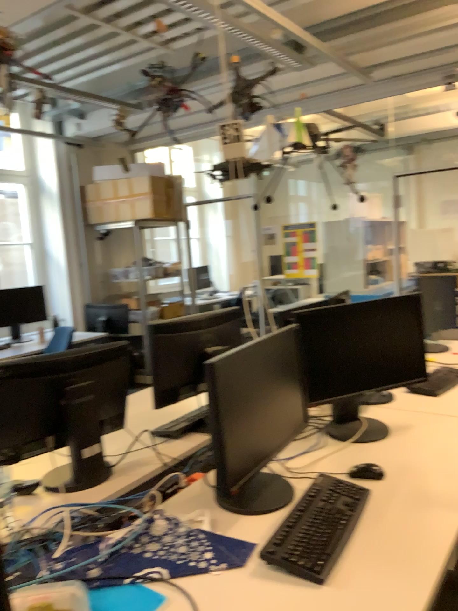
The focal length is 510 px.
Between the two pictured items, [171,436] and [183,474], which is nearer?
[183,474]

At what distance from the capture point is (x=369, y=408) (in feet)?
7.48

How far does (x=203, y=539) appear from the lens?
1.33 m

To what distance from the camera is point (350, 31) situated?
12.3 ft

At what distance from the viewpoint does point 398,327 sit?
6.68 ft

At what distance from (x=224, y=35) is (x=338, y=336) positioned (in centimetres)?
235

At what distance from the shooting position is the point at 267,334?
5.24ft

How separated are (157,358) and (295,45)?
2.84 metres

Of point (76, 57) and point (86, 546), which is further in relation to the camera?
point (76, 57)

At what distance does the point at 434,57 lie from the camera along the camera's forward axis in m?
3.83

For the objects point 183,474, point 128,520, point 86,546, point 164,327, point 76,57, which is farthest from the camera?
point 76,57

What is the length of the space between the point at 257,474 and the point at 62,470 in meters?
0.78

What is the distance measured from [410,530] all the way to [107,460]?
1.10 meters

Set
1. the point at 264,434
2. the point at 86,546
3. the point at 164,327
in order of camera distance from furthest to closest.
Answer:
the point at 164,327 → the point at 264,434 → the point at 86,546

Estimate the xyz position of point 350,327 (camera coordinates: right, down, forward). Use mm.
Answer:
(460, 89, 1958)

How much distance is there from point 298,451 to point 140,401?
0.70 m

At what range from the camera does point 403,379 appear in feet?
6.78

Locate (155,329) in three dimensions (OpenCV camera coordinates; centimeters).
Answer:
(-30, 10, 207)

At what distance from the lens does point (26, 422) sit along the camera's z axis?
5.58ft

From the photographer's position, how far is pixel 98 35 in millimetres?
3801

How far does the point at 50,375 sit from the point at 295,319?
0.88 m

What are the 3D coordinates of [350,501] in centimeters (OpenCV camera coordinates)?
(34, 56, 147)

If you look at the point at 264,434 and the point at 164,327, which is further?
the point at 164,327
